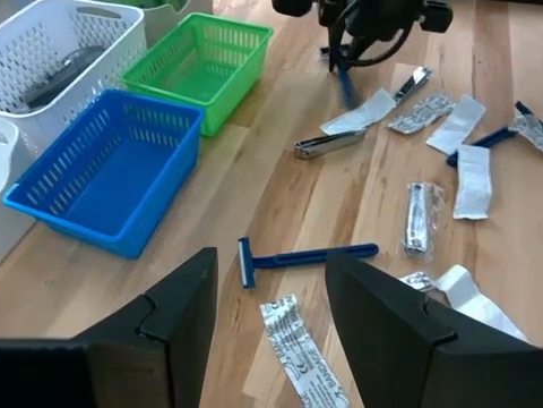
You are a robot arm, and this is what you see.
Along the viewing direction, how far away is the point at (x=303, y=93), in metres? approx. 0.442 metres
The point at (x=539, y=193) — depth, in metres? approx. 0.354 metres
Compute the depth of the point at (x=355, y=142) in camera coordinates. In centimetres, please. approx. 39.0 centimetres
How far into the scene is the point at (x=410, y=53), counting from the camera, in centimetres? approx. 49.1 centimetres
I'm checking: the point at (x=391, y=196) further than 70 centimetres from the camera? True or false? false
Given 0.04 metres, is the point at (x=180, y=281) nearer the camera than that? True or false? false
